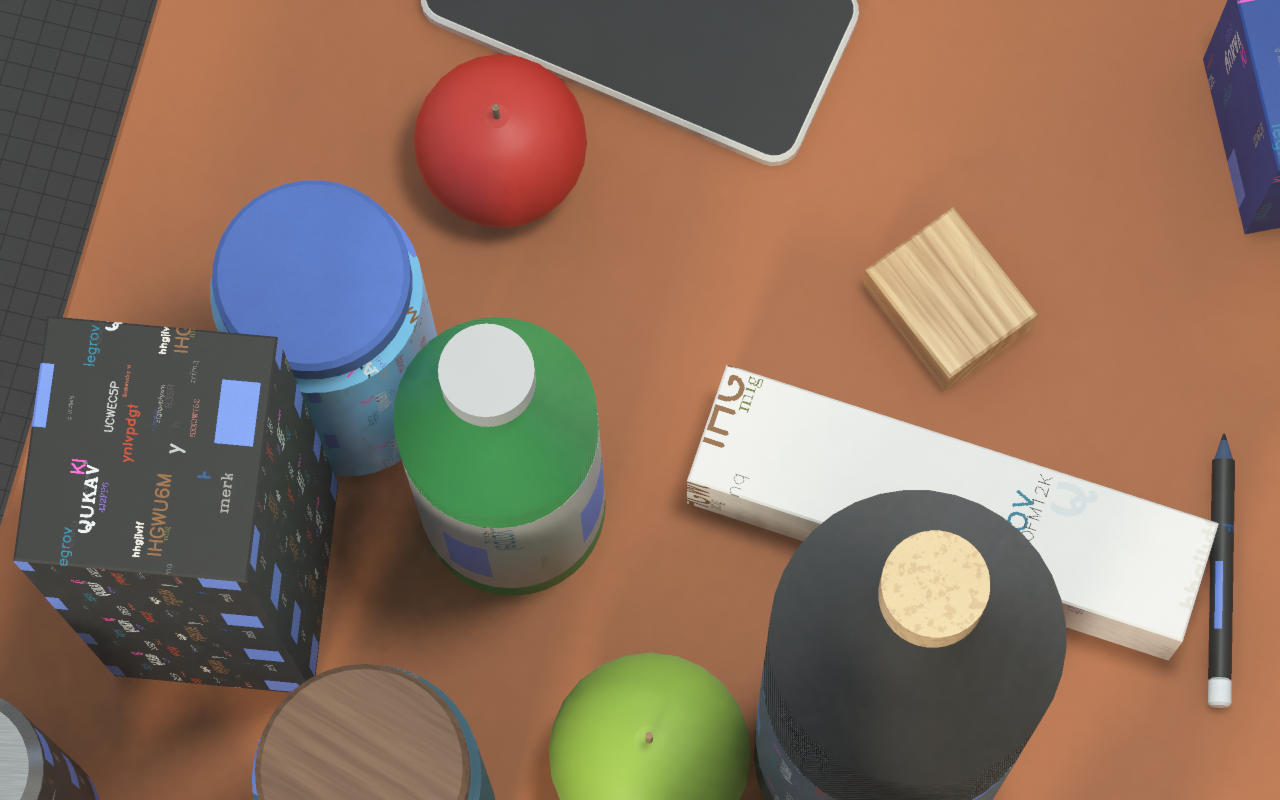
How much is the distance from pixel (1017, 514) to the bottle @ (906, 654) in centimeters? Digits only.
27
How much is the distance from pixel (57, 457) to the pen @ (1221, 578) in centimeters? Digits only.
43
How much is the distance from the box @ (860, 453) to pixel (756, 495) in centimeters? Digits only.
4
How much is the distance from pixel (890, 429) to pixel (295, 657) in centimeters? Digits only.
22
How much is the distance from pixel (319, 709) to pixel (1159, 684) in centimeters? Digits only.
32
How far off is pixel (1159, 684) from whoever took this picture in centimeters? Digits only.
133
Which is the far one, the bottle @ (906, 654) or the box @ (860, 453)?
box
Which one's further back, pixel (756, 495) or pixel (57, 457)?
pixel (756, 495)
